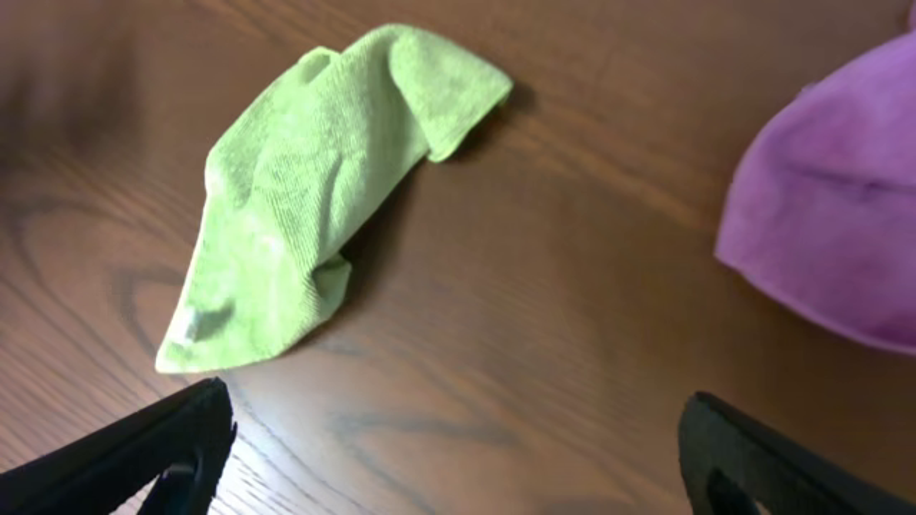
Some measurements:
Query: State whether the purple cloth located at column 819, row 223 lies to the right or left of the duller green cloth located at column 374, row 106 as seen in the image. Return JSON.
Result: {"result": "right"}
Query: Looking at the frame, which way is the duller green cloth located at column 374, row 106 from the purple cloth located at column 819, row 223, up or down? Return JSON.
Result: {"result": "up"}
